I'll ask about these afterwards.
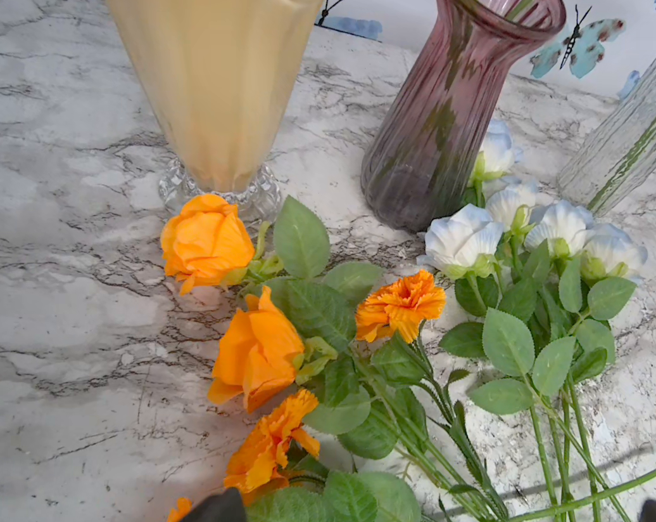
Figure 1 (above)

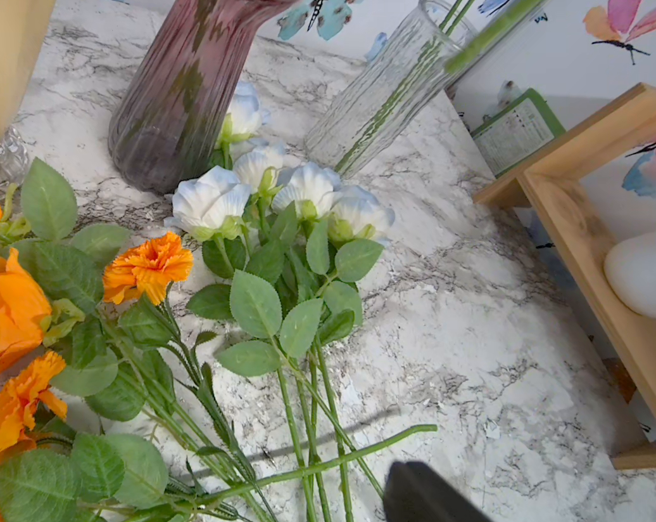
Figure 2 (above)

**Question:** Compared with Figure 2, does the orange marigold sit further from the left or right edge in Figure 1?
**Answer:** left

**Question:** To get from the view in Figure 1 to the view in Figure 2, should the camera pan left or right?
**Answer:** right

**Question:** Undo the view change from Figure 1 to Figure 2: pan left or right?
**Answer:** left

